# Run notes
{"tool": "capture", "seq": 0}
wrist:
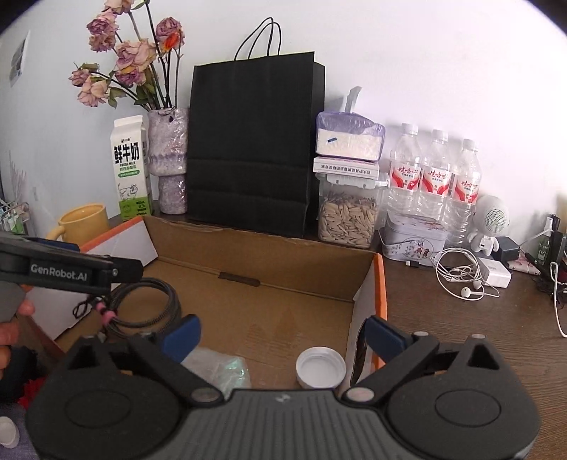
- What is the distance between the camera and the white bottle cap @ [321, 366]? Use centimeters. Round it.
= 20
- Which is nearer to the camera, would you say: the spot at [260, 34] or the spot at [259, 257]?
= spot at [259, 257]
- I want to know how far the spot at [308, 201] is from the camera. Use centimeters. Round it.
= 44
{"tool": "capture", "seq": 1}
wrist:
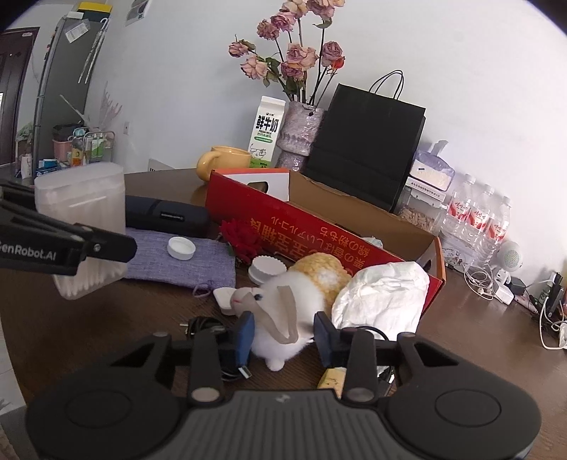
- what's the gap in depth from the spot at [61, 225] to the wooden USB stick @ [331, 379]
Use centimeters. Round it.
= 7
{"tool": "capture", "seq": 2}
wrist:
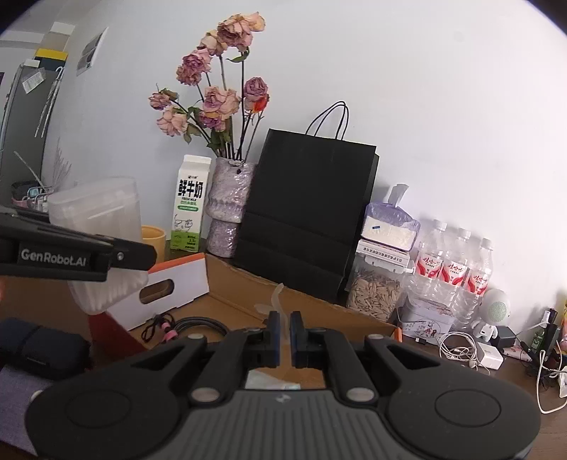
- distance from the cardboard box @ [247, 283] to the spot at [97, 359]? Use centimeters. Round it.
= 25
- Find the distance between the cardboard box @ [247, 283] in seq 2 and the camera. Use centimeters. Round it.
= 40
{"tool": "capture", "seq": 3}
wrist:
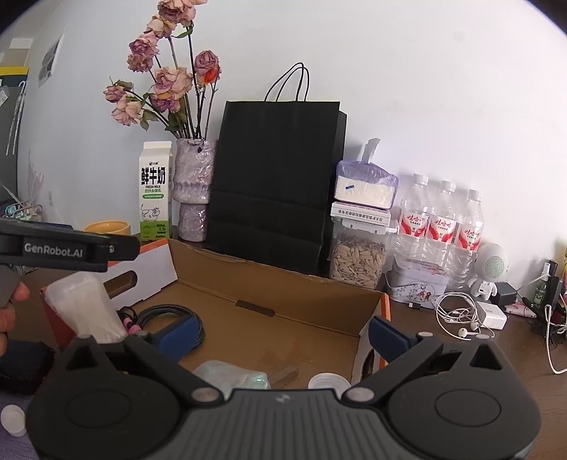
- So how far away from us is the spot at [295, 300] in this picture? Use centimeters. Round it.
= 34
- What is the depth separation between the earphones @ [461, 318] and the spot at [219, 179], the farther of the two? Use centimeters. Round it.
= 16
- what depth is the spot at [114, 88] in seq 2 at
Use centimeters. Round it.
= 93
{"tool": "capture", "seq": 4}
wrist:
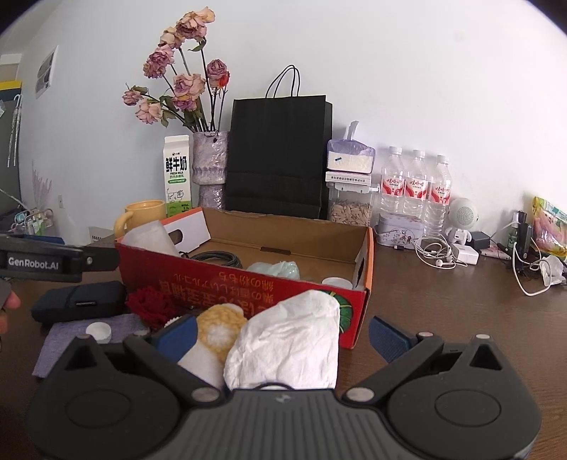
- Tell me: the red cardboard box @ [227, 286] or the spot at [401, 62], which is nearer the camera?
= red cardboard box @ [227, 286]
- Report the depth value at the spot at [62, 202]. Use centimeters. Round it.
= 120
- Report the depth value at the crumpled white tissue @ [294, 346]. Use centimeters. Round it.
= 17
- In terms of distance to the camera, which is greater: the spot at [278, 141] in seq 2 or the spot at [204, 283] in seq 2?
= spot at [278, 141] in seq 2
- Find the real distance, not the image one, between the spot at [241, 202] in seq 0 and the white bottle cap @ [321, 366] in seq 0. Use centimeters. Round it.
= 36
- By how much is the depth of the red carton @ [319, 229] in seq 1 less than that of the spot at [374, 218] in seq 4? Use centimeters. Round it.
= 32
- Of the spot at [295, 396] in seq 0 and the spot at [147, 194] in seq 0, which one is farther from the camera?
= spot at [147, 194] in seq 0
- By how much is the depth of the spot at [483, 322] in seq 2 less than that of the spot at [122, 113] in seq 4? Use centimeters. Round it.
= 37
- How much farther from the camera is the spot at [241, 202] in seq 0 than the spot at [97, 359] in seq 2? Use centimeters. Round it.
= 26
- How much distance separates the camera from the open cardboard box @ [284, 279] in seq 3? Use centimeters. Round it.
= 33
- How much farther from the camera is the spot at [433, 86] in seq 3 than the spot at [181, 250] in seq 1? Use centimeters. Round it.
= 15
